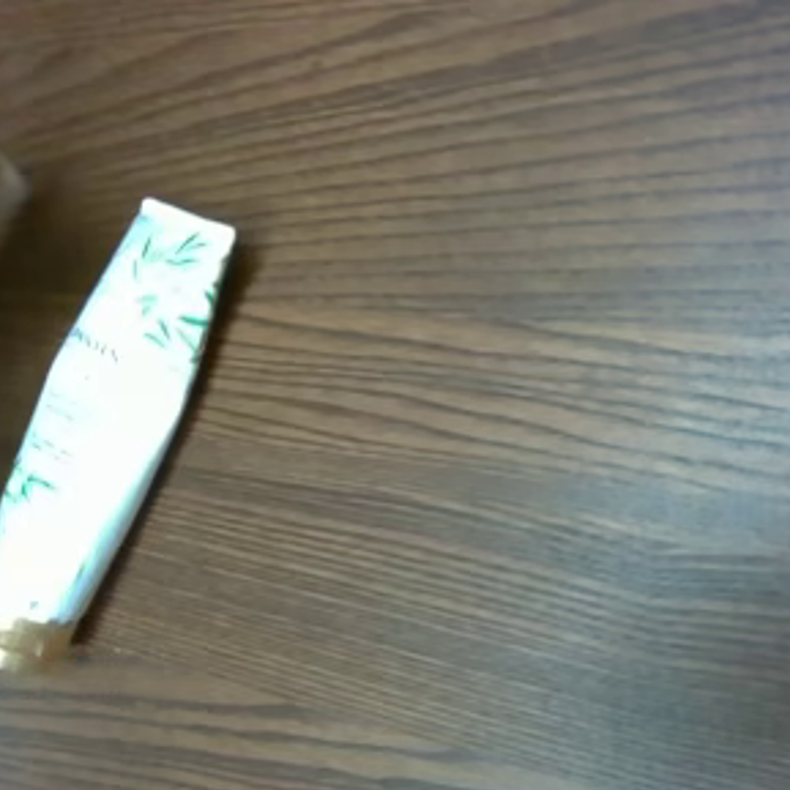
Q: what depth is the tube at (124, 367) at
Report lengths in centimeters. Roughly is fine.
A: ~37 centimeters
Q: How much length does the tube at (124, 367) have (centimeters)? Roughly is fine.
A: ~21 centimeters
